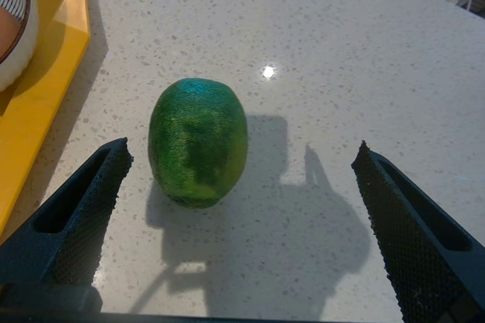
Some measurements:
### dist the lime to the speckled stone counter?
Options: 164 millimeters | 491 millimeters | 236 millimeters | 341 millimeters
164 millimeters

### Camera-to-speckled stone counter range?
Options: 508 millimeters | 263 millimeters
263 millimeters

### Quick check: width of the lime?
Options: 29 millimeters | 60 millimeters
60 millimeters

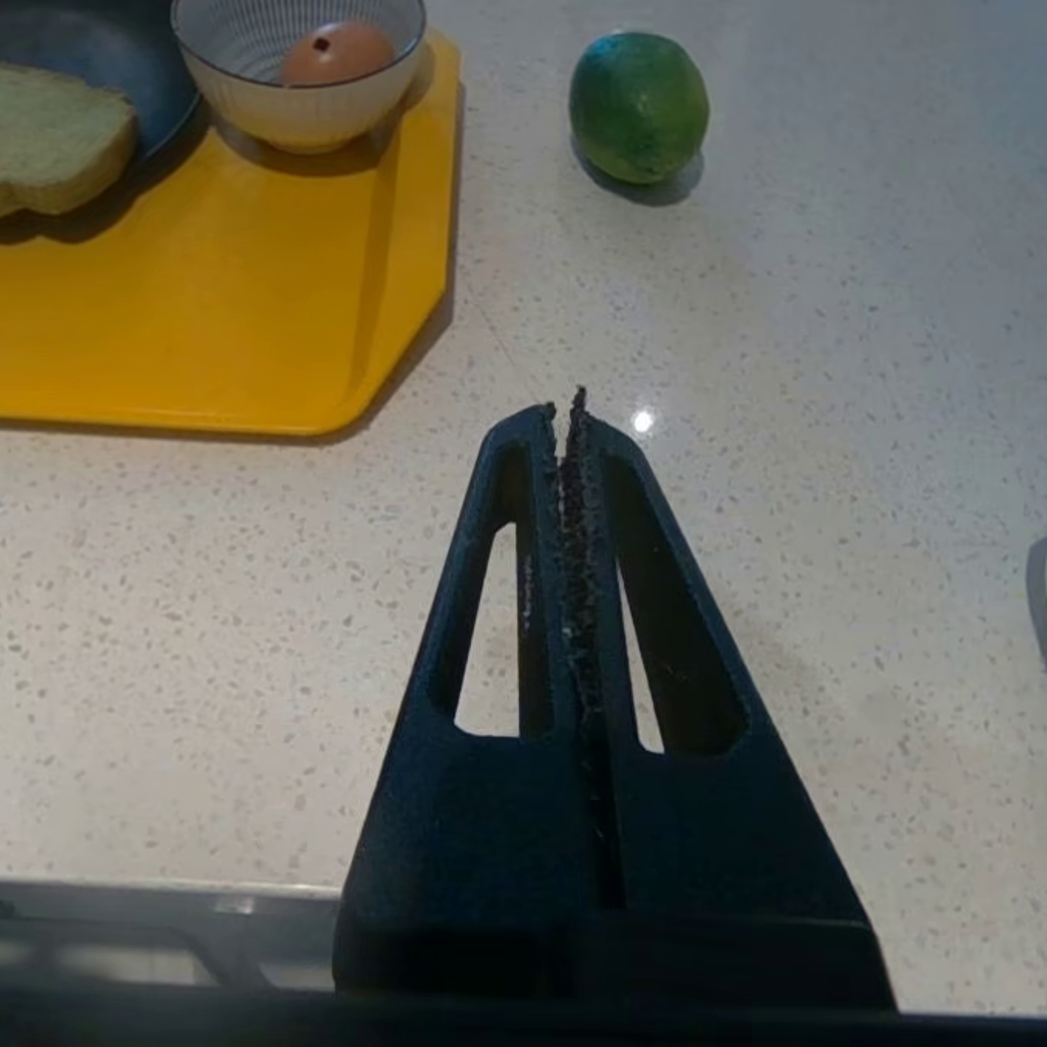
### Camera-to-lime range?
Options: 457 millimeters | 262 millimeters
457 millimeters

